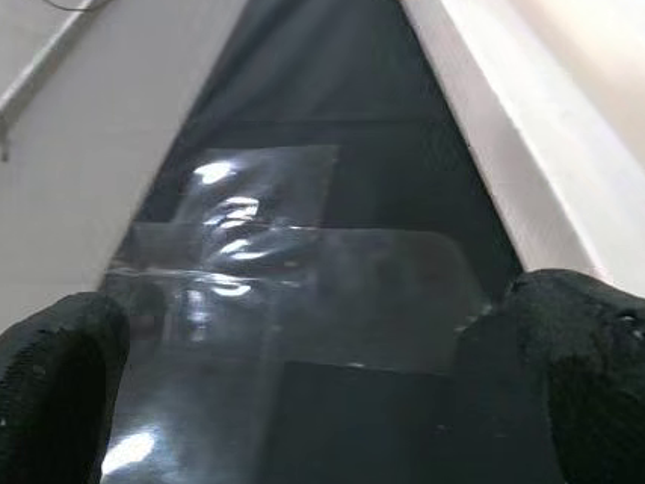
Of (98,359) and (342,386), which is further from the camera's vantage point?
(342,386)

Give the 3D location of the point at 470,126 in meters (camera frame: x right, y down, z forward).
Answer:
(0.059, -0.046, 0.250)

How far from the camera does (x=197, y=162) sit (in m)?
0.257

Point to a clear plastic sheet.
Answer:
[243,288]

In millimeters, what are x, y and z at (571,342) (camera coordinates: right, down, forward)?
(32, 13, 82)

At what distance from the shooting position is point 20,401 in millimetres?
65

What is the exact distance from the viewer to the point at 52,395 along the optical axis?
6.9 centimetres

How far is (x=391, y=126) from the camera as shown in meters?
0.263

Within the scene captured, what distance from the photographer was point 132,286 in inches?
8.23

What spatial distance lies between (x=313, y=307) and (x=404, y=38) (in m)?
0.175

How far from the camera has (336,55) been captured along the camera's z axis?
0.312 metres

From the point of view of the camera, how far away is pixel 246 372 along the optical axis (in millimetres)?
181

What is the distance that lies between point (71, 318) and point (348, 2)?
0.312m

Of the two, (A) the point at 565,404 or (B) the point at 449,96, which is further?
(B) the point at 449,96

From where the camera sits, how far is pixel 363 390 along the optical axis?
0.172m

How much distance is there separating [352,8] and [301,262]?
194 millimetres

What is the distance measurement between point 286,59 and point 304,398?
0.199m

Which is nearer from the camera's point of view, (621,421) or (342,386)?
(621,421)
